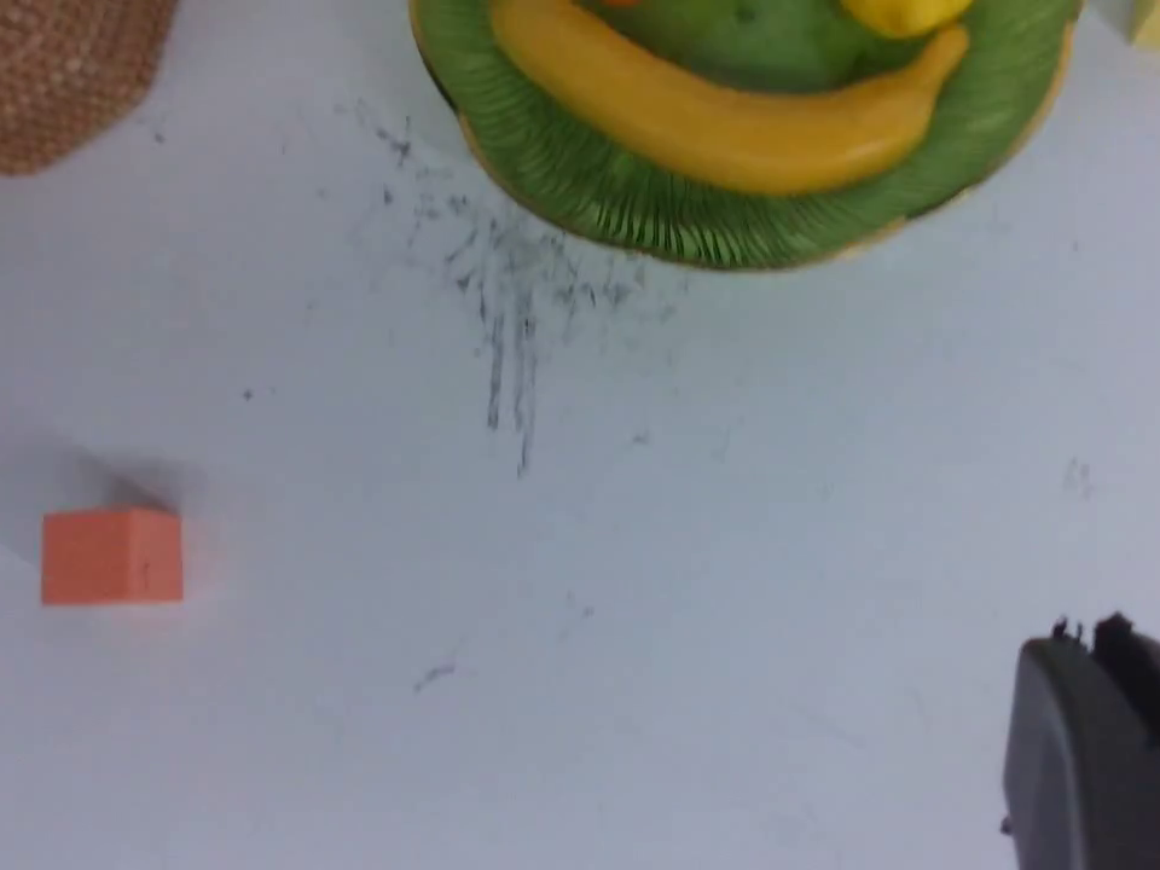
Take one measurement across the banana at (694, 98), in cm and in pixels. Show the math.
Actual size ~ 13.9 cm
Opposite edges: (544, 89), (932, 114)
Apparent size = sqrt((932 - 544)**2 + (114 - 89)**2) = 389 px
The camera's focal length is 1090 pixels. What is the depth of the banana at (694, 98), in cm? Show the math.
Distance from the camera = focal length * actual size / apparent size = 1090 * 13.9 / 389 = 38.9 cm
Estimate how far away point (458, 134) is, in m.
0.45
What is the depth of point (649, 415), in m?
0.42
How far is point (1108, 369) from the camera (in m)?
0.40
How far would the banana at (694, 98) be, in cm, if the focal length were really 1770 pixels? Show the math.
Distance from the camera = focal length * actual size / apparent size = 1770 * 13.9 / 389 = 63.2 cm
